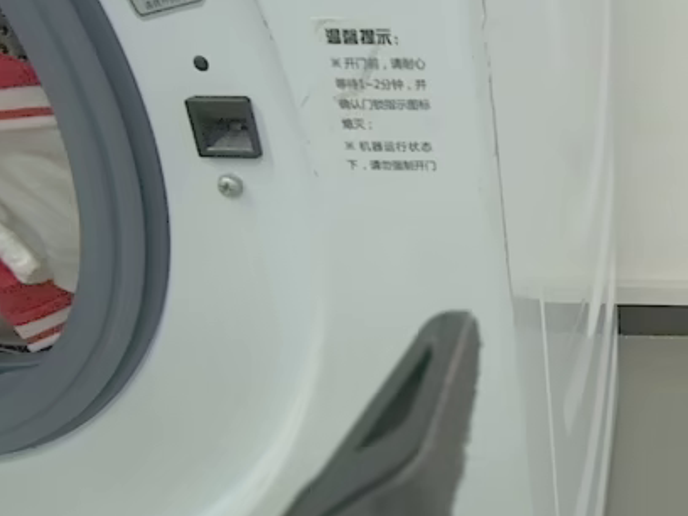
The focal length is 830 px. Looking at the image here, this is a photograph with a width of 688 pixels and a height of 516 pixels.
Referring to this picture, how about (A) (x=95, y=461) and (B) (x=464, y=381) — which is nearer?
(B) (x=464, y=381)

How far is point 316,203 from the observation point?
0.992ft

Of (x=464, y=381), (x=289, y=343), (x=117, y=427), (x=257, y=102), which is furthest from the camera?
(x=117, y=427)

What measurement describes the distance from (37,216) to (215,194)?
0.095 metres

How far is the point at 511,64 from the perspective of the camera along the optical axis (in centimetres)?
28.7

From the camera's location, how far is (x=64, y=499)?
463 mm

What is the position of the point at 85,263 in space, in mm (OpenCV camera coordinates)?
(-96, 3, 373)

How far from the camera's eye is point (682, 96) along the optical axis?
81.7 centimetres

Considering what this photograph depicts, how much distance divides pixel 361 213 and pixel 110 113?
0.322ft

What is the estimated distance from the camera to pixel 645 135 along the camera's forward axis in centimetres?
85.3

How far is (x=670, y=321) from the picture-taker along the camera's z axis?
0.943 metres

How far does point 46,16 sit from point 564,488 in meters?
0.300

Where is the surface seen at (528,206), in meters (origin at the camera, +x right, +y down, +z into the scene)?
(0.069, -0.021, 0.321)

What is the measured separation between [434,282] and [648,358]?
0.705m

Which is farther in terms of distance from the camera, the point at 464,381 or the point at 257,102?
the point at 257,102

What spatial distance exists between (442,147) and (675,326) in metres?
0.768

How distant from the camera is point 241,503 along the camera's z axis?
1.299 ft

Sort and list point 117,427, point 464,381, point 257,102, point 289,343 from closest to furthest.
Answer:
point 464,381
point 257,102
point 289,343
point 117,427

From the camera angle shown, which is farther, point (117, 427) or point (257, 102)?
point (117, 427)

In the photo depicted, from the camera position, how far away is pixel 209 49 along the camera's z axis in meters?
0.310

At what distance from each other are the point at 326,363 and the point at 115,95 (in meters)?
0.119

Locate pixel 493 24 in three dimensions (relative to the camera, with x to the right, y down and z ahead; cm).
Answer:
(4.5, -7.3, 26.1)

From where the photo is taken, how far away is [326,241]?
308mm
